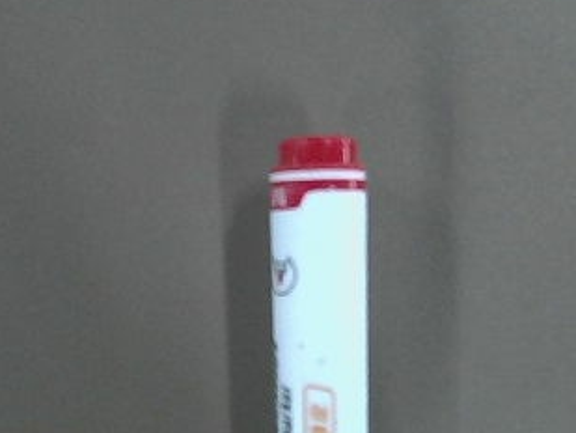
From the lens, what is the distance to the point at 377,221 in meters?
0.158

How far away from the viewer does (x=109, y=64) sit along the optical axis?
15.7 centimetres

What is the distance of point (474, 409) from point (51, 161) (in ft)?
0.293

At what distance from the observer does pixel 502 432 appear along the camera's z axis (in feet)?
0.518

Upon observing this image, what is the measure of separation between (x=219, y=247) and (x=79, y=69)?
40mm

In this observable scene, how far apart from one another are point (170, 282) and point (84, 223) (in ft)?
0.062

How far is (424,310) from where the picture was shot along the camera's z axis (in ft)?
0.518

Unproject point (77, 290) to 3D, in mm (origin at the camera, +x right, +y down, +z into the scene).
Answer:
(-38, 13, 156)

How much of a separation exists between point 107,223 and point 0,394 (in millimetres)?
37

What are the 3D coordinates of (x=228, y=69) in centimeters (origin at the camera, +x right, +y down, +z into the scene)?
(-1.1, -2.6, 15.8)

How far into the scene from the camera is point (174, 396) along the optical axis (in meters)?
0.156

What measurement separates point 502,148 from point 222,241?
5.3 cm

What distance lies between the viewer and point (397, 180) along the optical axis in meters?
0.158

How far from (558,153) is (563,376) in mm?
40

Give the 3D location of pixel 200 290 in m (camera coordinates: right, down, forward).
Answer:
(-0.016, 0.013, 0.157)

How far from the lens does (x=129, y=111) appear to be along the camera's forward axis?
0.515 ft

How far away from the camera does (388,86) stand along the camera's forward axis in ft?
0.520

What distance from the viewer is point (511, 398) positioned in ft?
0.518
